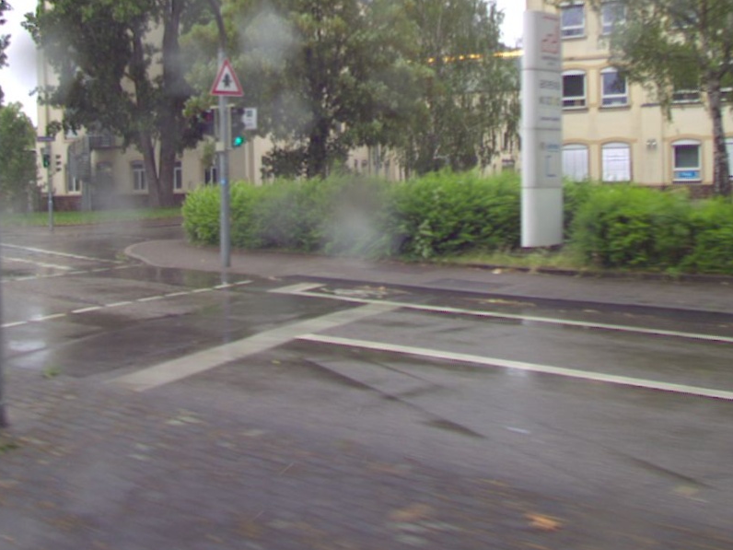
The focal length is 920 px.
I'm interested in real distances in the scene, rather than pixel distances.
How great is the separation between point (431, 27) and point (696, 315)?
26.7 metres

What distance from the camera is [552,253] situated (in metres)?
15.7

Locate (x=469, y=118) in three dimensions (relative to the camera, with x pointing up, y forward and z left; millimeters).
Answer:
(6357, 38366, -4218)

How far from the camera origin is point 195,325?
400 inches

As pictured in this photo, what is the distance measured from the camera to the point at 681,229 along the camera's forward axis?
13886 millimetres

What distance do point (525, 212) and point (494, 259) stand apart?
1.72 meters

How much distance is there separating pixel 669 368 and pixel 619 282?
1.44 m

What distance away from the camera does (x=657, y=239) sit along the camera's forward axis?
567 inches

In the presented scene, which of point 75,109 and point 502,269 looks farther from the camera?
point 75,109

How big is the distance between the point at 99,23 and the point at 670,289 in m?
38.1

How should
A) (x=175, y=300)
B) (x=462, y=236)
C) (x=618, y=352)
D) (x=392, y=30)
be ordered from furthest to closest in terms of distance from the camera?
(x=392, y=30), (x=462, y=236), (x=618, y=352), (x=175, y=300)

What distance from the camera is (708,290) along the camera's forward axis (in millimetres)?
12436

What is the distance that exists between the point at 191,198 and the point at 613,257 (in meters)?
12.5

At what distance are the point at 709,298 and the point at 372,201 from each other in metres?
7.42

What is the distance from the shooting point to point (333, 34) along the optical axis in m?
27.4

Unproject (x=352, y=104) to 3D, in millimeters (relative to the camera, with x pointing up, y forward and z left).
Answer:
(5101, 28006, 456)

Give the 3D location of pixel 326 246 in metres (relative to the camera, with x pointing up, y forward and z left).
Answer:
(0.57, 18.50, 0.83)

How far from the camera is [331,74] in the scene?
28.4m

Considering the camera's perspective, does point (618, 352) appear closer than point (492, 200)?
Yes

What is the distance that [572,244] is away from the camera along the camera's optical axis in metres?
15.0

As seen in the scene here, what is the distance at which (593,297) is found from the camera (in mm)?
12517

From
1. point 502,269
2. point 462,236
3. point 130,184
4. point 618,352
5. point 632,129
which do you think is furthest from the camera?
point 130,184

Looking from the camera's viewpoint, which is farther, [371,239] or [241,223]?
[241,223]
